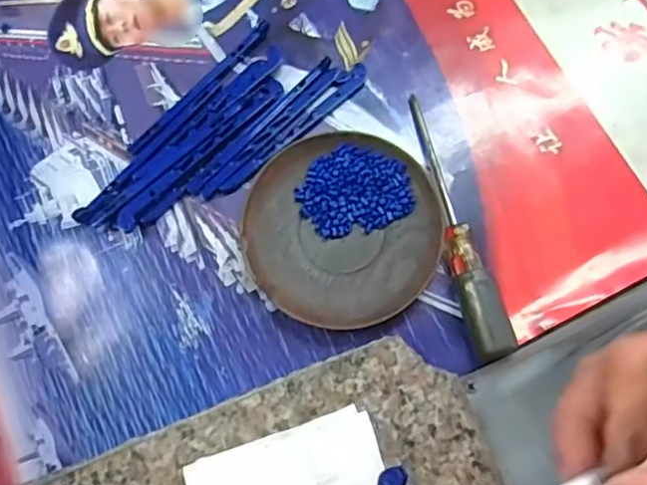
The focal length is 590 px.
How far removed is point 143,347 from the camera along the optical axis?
1.120 ft

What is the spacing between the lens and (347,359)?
12.45 inches

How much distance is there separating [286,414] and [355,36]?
24.6 cm

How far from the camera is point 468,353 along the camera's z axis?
33.5 cm

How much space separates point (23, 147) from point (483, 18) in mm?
315

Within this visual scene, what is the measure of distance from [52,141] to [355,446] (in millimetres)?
260

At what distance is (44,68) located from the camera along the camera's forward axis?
38.1cm

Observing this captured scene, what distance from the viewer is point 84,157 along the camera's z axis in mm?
369

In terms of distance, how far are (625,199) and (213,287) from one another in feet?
0.85

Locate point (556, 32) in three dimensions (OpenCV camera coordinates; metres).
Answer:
(0.158, -0.142, 0.390)

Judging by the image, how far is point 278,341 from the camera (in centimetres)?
34.3

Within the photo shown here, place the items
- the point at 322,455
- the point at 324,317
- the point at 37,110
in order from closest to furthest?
the point at 322,455 < the point at 324,317 < the point at 37,110

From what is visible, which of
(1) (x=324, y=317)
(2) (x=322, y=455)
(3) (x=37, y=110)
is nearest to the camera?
(2) (x=322, y=455)

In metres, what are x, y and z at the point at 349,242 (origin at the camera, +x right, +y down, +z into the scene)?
(0.016, 0.000, 0.353)

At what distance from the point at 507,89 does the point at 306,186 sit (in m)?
0.15

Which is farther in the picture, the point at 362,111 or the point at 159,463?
the point at 362,111

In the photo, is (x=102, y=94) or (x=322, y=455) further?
(x=102, y=94)

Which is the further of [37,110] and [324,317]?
[37,110]

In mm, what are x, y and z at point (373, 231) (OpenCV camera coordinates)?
(30, -7, 354)

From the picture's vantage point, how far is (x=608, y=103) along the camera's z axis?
0.38 meters

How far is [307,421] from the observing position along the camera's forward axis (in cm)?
30.8

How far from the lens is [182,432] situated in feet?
1.01

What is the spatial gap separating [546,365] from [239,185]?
20.7 cm
